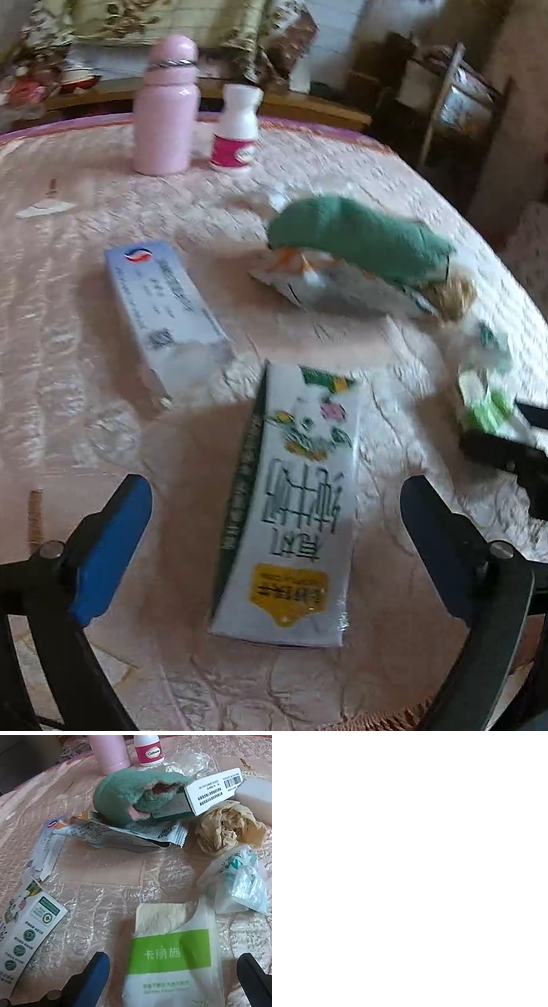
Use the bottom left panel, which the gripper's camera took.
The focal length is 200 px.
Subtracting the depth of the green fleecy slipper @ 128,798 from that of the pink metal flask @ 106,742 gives 7.8 in.
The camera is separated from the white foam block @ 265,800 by 6.0 in.
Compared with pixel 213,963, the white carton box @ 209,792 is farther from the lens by 2.3 in.
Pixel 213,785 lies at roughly 6.1 in from the camera.
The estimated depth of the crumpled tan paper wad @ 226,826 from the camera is 5.6 in.
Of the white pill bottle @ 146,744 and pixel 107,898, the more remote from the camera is the white pill bottle @ 146,744.
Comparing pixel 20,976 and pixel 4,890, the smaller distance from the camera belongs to pixel 20,976.
